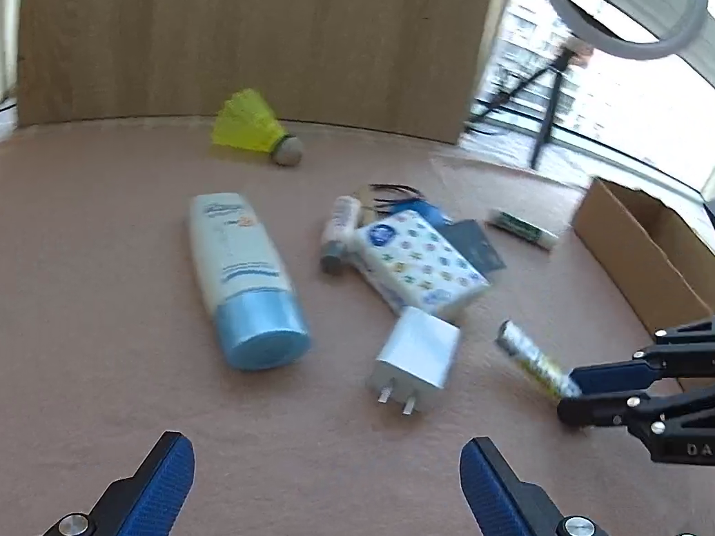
If x-coordinates increased from the right edge toward the left edge, would the white plug charger have a higher x-coordinate than the blue cap seen at (261, 327)?
1) no
2) yes
1
Which way, left or right in the camera view, would the blue cap seen at (261, 327) need to slide to close the horizontal gap with the white plug charger?
1) right
2) left
1
